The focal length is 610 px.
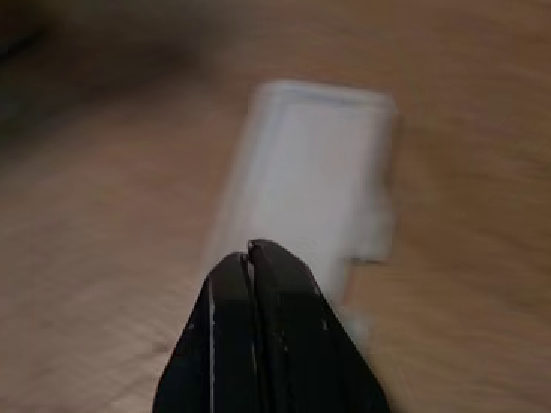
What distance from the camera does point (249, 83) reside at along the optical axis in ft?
0.433

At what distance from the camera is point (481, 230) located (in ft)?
0.372

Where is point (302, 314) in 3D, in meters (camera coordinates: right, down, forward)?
(0.003, 0.014, 0.081)

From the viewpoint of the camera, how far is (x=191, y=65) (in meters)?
0.135

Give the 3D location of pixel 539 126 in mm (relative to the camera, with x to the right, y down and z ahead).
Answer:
(50, -15, 120)

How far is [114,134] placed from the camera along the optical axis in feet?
0.425

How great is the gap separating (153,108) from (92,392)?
60mm

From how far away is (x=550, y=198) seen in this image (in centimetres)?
11.4

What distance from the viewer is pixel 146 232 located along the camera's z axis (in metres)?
0.121

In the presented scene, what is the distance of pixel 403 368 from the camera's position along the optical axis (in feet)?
0.345

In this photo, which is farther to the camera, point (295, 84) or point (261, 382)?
point (295, 84)

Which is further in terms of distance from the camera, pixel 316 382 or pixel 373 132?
pixel 373 132

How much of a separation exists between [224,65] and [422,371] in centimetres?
7.5

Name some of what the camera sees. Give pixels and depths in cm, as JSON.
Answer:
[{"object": "white scrap", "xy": [313, 171], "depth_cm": 12.2}]

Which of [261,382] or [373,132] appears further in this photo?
[373,132]

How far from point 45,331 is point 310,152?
0.063m

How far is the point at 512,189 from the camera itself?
11.6 centimetres

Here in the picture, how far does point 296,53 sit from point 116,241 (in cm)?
5.7
